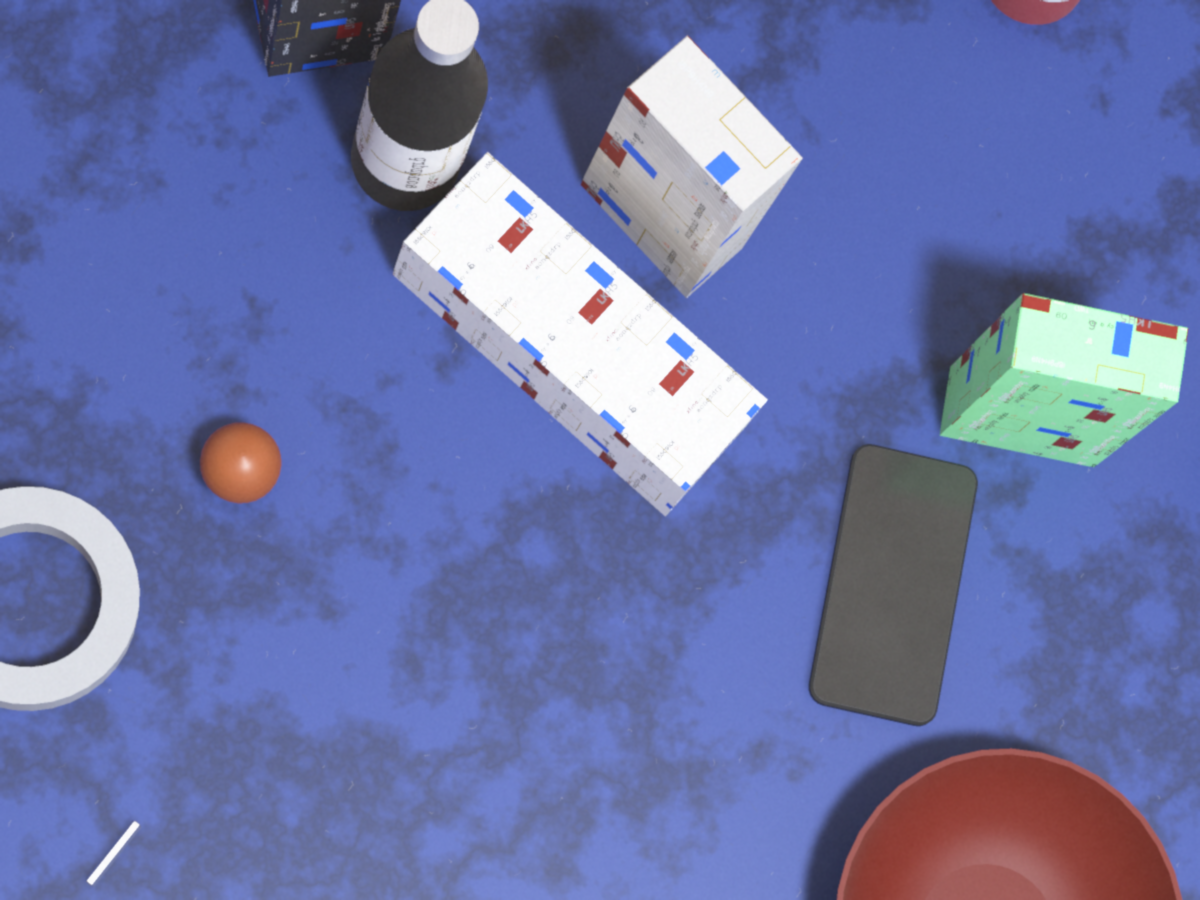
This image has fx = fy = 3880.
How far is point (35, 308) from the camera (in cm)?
207.0
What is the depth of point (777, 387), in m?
2.12
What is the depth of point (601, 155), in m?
2.06
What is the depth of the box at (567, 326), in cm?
204.9
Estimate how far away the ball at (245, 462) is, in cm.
203.7
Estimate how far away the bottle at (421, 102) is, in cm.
195.7
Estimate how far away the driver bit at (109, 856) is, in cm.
196.5
